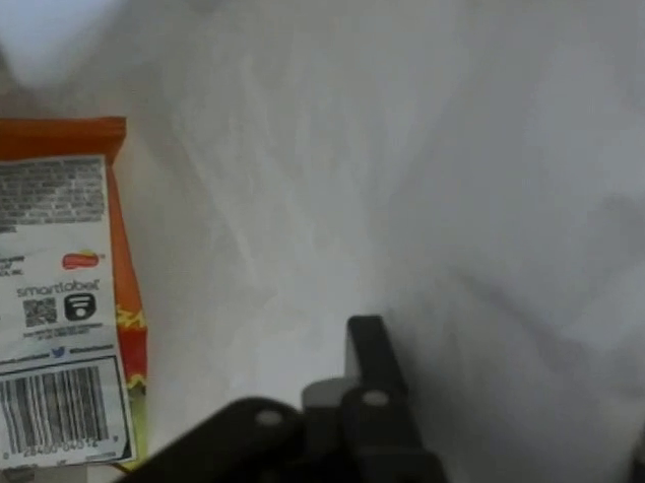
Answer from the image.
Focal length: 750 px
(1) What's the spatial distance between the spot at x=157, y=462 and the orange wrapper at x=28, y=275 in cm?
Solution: They're about 16.2 centimetres apart.
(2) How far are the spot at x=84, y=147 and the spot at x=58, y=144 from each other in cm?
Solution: Around 0.9 centimetres, point to point.
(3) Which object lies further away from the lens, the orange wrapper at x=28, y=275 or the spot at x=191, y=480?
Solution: It's the orange wrapper at x=28, y=275.
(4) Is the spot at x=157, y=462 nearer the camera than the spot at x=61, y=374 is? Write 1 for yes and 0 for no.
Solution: 1
